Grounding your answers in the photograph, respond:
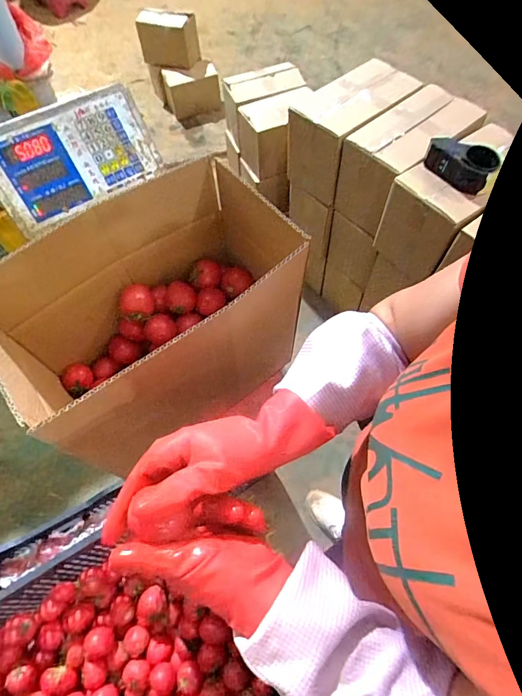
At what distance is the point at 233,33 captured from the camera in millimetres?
2261

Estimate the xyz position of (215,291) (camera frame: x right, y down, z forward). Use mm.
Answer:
(-71, -89, 629)

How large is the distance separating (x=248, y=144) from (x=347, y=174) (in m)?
0.455

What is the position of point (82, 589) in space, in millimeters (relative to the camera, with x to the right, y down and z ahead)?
(-334, 450, 751)

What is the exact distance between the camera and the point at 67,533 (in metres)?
0.932

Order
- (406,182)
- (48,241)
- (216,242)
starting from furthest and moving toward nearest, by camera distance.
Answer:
1. (406,182)
2. (216,242)
3. (48,241)

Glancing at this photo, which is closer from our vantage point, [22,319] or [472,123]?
[22,319]

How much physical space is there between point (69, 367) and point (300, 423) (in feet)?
1.333

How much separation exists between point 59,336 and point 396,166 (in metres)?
0.904

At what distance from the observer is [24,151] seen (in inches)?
22.00

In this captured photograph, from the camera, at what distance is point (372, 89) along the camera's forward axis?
1080 mm

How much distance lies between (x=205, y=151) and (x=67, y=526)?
68.29 inches

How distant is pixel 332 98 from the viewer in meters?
1.082

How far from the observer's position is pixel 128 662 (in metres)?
0.732

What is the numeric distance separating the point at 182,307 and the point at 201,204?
151mm

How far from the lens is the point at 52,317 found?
1.798ft

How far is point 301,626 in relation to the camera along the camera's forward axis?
0.939ft

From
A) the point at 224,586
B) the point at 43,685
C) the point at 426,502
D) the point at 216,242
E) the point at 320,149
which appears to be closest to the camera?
the point at 426,502

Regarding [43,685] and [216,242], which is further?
[43,685]

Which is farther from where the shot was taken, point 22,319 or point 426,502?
point 22,319

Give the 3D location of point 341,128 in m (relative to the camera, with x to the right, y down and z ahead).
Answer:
(0.228, -0.625, 1.142)

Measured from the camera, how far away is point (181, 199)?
21.25 inches

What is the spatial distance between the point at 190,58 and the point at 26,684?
244.4 cm
